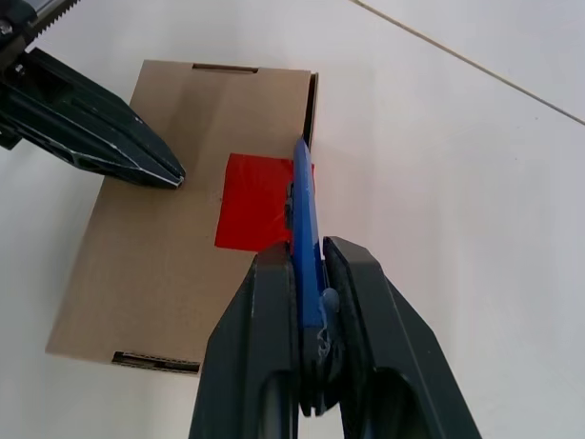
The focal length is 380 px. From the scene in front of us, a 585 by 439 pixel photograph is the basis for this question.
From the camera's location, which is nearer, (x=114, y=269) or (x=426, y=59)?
(x=114, y=269)

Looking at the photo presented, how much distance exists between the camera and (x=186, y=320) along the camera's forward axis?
0.410 ft

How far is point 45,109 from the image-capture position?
13.8 cm

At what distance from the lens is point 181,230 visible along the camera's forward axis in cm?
14.0

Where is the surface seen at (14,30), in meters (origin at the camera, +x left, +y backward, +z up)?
(0.094, -0.125, 0.064)

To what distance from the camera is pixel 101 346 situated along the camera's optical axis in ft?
0.402

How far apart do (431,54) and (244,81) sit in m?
0.169

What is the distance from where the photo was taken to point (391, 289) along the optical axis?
0.070 meters

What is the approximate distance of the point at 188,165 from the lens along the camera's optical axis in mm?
152

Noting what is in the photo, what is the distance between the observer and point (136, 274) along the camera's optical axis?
0.436 feet

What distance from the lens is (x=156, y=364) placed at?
120 mm

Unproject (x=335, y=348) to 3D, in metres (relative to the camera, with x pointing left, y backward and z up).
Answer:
(-0.008, -0.065, -0.022)

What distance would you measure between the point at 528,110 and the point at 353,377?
261 mm

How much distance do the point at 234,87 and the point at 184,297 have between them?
93 mm

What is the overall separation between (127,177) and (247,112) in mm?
56

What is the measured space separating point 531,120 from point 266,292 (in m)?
0.257

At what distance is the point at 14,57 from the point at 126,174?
0.176 feet

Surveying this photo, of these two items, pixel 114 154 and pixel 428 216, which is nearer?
pixel 114 154

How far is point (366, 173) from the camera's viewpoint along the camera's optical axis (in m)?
0.235

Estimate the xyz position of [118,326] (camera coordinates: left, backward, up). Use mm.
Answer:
(58, -125, -36)
